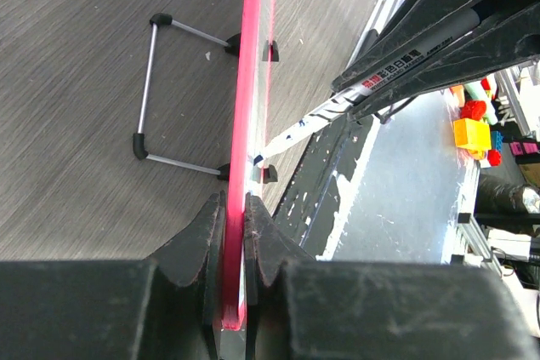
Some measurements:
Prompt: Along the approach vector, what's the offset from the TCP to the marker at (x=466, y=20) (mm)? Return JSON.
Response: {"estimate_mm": 59}

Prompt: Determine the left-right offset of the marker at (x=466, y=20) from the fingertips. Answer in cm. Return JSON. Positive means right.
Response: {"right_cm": 9.8}

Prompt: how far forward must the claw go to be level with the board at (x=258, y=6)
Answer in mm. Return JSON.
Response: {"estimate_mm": 49}

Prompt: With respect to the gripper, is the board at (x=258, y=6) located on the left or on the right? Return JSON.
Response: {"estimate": "right"}

